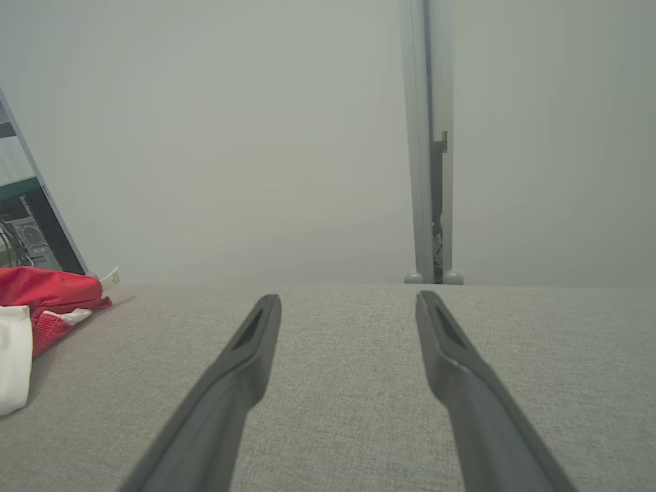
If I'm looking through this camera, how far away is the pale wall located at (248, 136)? 65.4 centimeters.
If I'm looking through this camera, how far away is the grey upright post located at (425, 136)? 56.0 centimeters.
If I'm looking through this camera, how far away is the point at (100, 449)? 22.5 centimeters.
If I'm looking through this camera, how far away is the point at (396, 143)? 57.2 centimeters.
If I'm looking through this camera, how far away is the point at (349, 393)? 23.1 centimeters.
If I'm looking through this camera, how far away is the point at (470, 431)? 6.7 centimeters.
